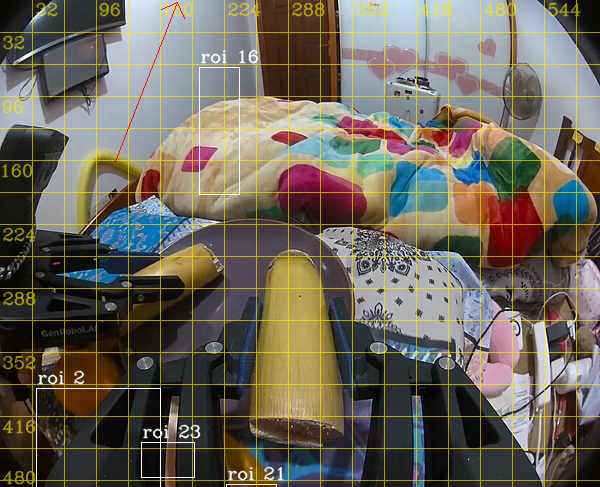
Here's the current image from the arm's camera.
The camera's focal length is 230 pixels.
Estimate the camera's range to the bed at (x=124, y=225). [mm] Maybe 290 millimeters.
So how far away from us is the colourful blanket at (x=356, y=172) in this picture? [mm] 412 millimeters or so.
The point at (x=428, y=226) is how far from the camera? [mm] 348 millimeters, roughly.
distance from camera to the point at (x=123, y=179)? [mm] Estimated at 1082 millimeters.
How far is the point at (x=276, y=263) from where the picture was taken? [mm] Somewhere near 142 millimeters.
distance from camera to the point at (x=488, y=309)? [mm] It's roughly 277 millimeters from the lens.
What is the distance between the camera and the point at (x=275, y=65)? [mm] About 1973 millimeters.
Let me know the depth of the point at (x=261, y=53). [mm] The point at (x=261, y=53) sits about 1879 millimeters away.
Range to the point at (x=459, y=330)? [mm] Close to 151 millimeters.
